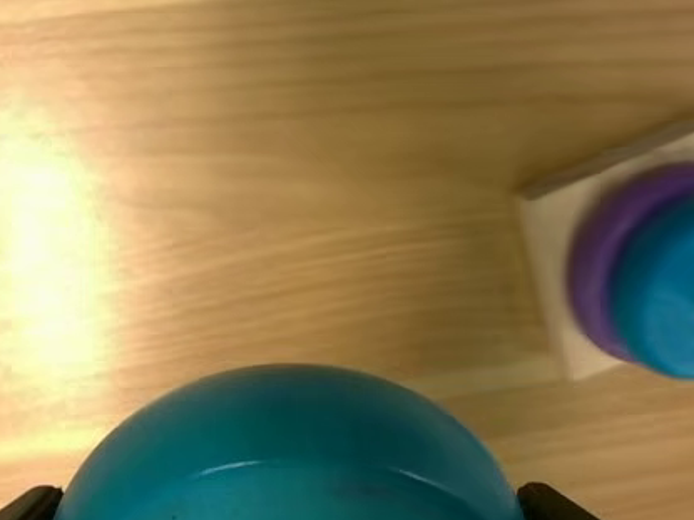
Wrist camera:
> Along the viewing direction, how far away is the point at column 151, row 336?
25.1 cm
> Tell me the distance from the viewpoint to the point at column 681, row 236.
21.5 cm
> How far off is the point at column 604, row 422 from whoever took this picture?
31.5 cm
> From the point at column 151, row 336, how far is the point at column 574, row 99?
18.4 cm
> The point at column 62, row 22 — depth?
20.7 cm
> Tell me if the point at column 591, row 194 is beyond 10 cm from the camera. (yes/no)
yes
